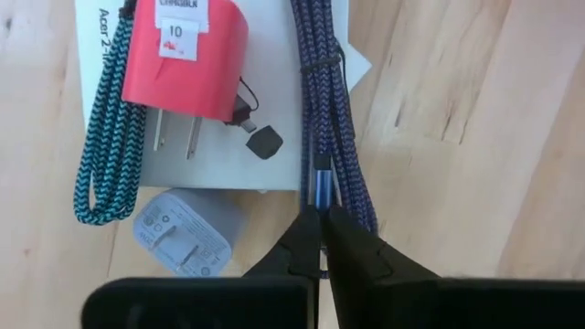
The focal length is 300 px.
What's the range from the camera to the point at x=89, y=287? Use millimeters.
176 mm.
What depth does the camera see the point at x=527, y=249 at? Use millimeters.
169 mm.
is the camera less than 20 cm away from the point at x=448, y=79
Yes.
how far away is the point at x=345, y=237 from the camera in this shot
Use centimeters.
7.9 cm.
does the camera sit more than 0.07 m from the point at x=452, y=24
Yes.
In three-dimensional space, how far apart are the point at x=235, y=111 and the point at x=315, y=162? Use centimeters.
4.2 cm.
